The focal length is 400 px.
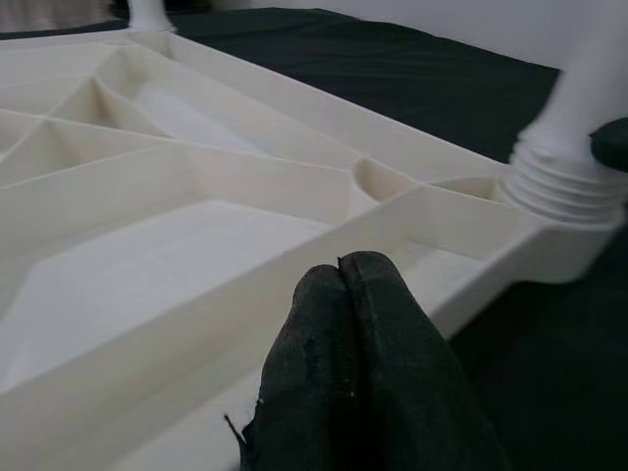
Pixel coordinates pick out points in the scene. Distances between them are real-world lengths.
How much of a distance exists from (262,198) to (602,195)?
0.511 feet

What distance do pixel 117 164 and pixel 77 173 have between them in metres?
0.02

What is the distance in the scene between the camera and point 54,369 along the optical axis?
99 mm

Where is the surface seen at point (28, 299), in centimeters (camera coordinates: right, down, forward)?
(-11.4, 2.4, 15.7)

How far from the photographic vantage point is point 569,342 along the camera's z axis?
6.46 inches

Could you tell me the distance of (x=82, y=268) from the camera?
171 millimetres

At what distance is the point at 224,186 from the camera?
219mm

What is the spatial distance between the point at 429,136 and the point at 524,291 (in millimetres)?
98

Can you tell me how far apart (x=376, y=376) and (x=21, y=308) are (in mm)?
155

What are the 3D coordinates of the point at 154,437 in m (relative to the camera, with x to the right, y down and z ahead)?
(-0.045, 0.055, 0.111)

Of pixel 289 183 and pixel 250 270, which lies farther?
pixel 289 183

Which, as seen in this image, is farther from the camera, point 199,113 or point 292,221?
point 199,113

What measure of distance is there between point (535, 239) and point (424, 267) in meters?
0.05

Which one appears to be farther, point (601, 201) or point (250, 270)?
point (601, 201)

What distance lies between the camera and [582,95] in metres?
0.16

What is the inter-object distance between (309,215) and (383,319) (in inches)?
5.60

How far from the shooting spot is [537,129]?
17.4cm

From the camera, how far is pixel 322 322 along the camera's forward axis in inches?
2.71

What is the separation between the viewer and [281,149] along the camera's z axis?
0.832 feet

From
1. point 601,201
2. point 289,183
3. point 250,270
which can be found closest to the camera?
point 250,270

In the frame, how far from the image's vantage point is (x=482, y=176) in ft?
0.66

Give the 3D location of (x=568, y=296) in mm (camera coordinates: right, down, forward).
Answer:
(118, 27, 185)

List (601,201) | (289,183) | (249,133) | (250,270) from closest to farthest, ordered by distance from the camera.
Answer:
(250,270), (601,201), (289,183), (249,133)
